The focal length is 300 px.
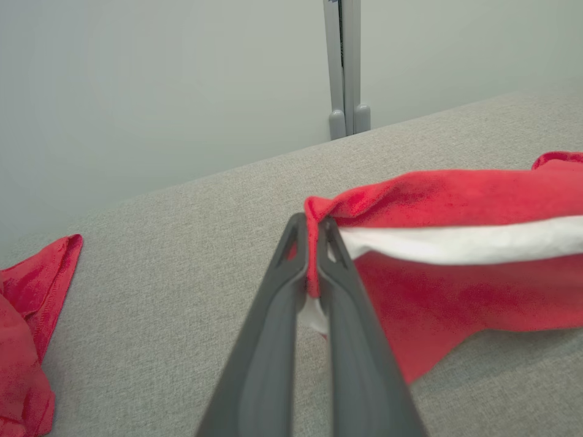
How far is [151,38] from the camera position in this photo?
54.0 cm

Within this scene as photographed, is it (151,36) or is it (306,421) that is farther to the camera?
(151,36)

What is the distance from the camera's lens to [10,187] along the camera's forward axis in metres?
0.651

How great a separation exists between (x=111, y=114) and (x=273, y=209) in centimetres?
50.8

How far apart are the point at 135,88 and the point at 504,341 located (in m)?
0.687

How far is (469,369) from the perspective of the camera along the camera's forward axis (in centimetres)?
17.5

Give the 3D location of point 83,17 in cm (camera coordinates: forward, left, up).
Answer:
(49.3, 35.7, 34.4)

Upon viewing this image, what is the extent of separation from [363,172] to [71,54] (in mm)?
570

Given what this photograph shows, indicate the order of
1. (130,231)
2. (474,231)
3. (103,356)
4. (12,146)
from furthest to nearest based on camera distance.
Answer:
(12,146)
(130,231)
(103,356)
(474,231)

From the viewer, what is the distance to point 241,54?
59.4 centimetres

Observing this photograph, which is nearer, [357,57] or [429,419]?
[429,419]

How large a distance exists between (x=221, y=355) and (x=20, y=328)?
0.449 feet

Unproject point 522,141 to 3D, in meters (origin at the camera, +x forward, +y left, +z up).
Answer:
(0.318, -0.258, 0.086)

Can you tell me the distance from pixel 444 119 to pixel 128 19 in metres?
0.552

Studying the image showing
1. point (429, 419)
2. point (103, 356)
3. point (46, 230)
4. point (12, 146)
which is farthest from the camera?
point (12, 146)

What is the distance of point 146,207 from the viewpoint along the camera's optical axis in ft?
1.147

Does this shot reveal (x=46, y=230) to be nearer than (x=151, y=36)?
Yes

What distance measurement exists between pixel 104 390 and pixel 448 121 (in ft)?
1.473

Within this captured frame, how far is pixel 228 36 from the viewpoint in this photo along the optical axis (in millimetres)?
567

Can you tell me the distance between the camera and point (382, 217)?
0.357ft

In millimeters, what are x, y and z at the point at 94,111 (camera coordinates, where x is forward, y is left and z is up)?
(596, 396, 215)

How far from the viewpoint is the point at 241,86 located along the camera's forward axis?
2.083ft

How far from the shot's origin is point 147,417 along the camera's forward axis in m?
0.187
